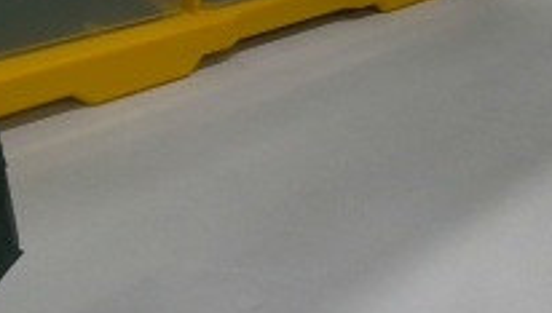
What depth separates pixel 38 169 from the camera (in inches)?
8.39

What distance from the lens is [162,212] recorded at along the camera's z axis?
20.0 cm

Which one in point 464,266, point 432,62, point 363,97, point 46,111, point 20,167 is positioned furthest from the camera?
point 432,62

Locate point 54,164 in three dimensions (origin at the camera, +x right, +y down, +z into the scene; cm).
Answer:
(-8.2, 0.3, 21.6)

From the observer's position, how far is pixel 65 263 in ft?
0.58

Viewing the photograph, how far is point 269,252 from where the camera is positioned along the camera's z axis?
188 mm

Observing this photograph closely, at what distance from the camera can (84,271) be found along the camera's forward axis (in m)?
0.18

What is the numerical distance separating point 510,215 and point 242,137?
107mm

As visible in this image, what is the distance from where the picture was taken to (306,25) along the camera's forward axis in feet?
1.09

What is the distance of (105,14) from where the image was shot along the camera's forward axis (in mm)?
242

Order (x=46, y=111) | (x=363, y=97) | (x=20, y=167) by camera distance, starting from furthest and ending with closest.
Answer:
(x=363, y=97) > (x=46, y=111) > (x=20, y=167)

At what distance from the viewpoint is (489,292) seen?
181 mm

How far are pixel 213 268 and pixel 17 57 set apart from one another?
116 mm

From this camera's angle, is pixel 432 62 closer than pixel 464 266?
No

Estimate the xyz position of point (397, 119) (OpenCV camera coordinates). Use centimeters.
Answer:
(5.4, -1.7, 26.1)

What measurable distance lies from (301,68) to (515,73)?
0.371 ft

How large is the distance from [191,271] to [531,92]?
7.90 inches

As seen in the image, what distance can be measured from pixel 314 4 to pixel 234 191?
142 millimetres

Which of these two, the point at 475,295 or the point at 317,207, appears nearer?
the point at 475,295

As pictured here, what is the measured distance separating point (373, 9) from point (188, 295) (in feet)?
0.80

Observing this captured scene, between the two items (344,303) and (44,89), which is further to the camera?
(44,89)

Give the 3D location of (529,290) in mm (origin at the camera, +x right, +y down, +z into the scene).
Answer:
(80, 43, 183)

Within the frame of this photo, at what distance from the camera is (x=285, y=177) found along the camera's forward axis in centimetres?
22.0
